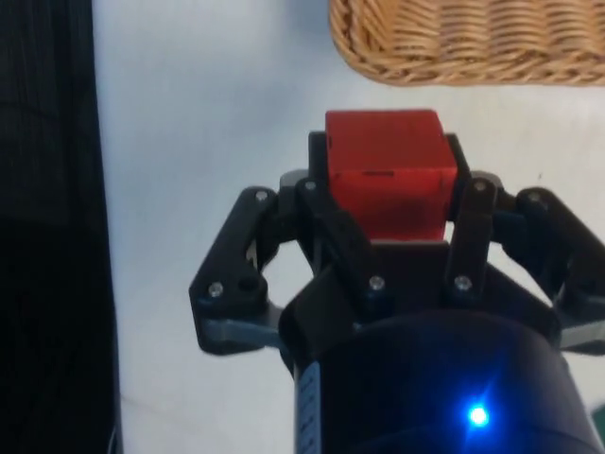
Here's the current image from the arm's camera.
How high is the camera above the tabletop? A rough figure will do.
Around 0.33 m.
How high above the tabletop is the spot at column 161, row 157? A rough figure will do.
Around 0.00 m.
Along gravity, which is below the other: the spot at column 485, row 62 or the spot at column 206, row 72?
The spot at column 206, row 72.
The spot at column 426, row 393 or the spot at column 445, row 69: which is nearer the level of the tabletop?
The spot at column 445, row 69.
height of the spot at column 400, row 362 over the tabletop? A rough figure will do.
Around 0.26 m.
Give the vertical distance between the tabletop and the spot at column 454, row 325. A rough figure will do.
Around 0.25 m.
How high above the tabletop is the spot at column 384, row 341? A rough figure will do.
Around 0.25 m.
